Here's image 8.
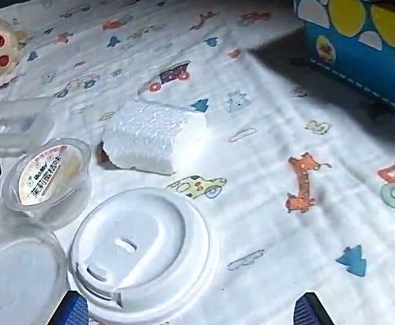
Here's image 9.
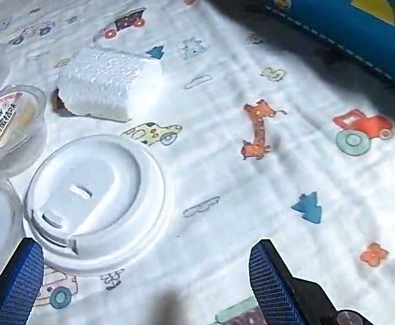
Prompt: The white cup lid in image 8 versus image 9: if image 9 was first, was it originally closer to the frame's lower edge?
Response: no

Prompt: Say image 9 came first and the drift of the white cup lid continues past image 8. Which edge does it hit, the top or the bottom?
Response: the bottom

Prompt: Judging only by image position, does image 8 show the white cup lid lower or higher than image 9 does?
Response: lower

